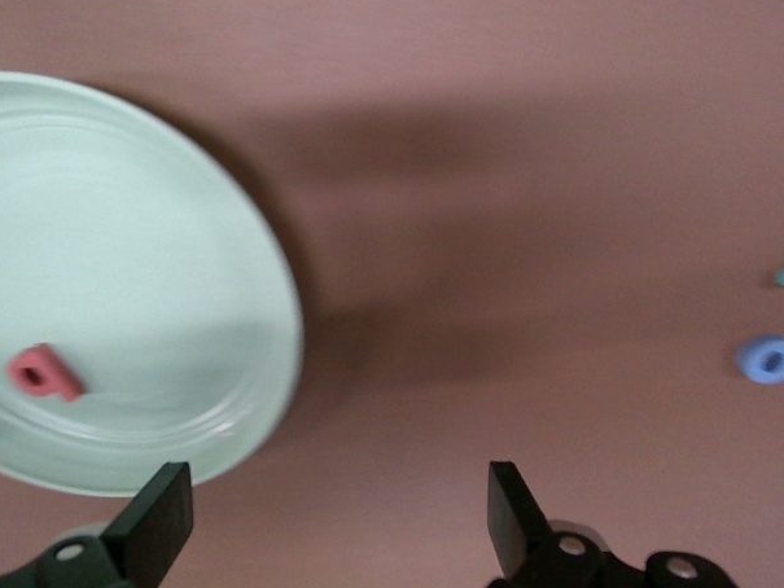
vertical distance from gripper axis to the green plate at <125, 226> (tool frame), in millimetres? Up 82 mm.
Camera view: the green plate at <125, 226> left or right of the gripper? Left.
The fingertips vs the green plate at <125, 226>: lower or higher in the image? Lower.
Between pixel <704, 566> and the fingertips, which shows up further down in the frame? Pixel <704, 566>.
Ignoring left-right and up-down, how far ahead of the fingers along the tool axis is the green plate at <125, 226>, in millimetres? Approximately 61 mm.
